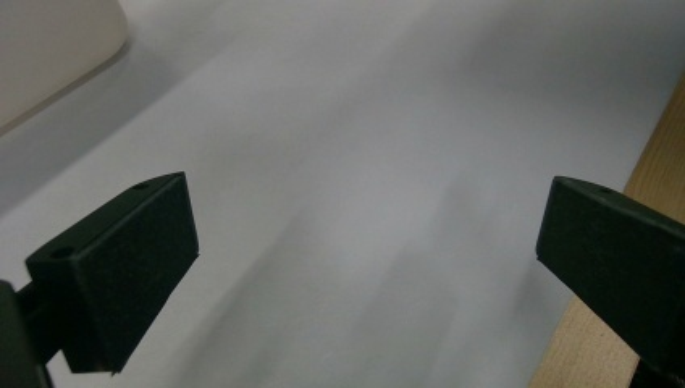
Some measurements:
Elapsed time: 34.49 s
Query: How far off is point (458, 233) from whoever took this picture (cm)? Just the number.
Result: 12.8
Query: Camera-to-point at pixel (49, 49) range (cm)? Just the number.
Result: 14.2
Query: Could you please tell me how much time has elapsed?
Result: 34.49 s
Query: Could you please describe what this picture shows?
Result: Two dark gripper fingers are held open over a mostly empty, pale grey surface, with part of a smooth off-white object at the upper left and a strip of light wood along the right.
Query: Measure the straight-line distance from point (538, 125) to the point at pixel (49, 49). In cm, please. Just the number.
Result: 20.8
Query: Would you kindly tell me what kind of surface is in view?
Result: A plain, pale grey surface
